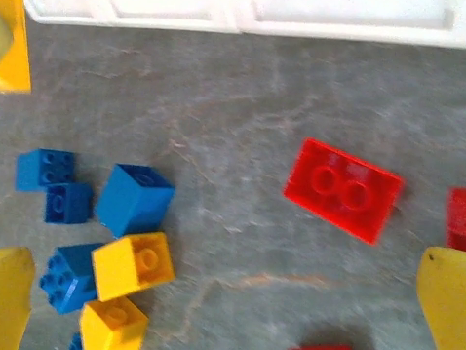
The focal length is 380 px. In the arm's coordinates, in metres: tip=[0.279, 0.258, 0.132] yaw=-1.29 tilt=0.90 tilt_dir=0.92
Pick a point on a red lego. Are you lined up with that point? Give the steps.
Red lego: at (343, 189)
Where the gripper would land if it went straight down: (355, 241)
Gap right in the image ≈ -0.004 m
Gap up in the image ≈ 0.022 m
Image right, in the arm's axes = (cos(yaw), sin(yaw)) = (cos(-1.29), sin(-1.29)) = (0.277, -0.961)
Image up, in the arm's axes = (-sin(yaw), cos(yaw)) = (0.961, 0.277)
Move = gap right × image right + gap up × image up = -0.004 × (0.277, -0.961) + 0.022 × (0.961, 0.277) = (0.020, 0.010) m
New position = tip + move = (0.279, 0.258) + (0.020, 0.010) = (0.299, 0.268) m
Distance to move = √(0.020² + 0.010²) = 0.022 m
Lined up (within 0.02 m)? 0.022 ≥ 0.02, so no
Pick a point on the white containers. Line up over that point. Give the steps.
White containers: at (348, 0)
Where the gripper would land if it went straight down: (355, 241)
Gap right in the image ≈ 0.011 m
Gap up in the image ≈ 0.103 m
Image right, in the arm's axes = (cos(yaw), sin(yaw)) = (cos(-1.29), sin(-1.29)) = (0.277, -0.961)
Image up, in the arm's axes = (-sin(yaw), cos(yaw)) = (0.961, 0.277)
Move = gap right × image right + gap up × image up = 0.011 × (0.277, -0.961) + 0.103 × (0.961, 0.277) = (0.102, 0.018) m
New position = tip + move = (0.279, 0.258) + (0.102, 0.018) = (0.381, 0.276) m
Distance to move = √(0.102² + 0.018²) = 0.104 m
Lined up to begin with (within 0.02 m)? 0.104 ≥ 0.02, so no
